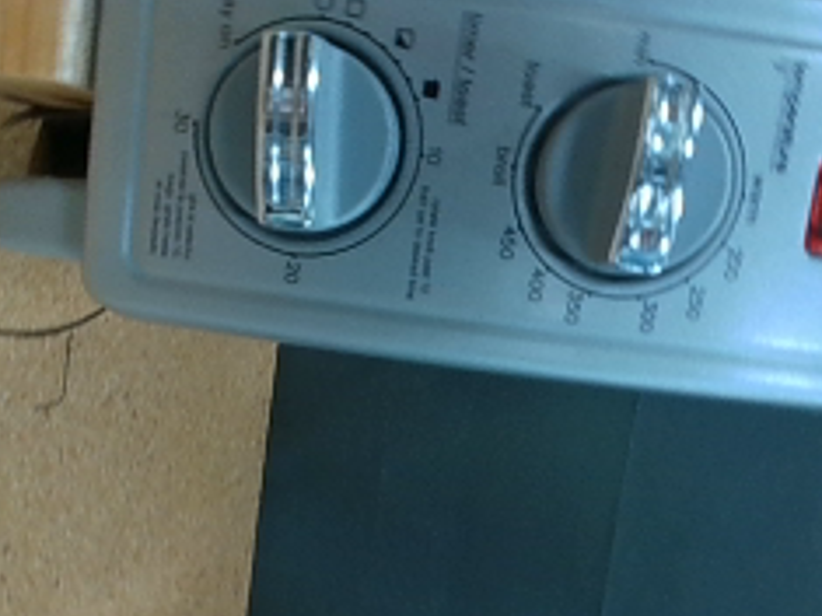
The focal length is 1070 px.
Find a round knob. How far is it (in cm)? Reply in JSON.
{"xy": [302, 117], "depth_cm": 18.5}
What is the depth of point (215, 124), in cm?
20.2
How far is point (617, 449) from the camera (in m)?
0.546
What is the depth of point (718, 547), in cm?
54.1
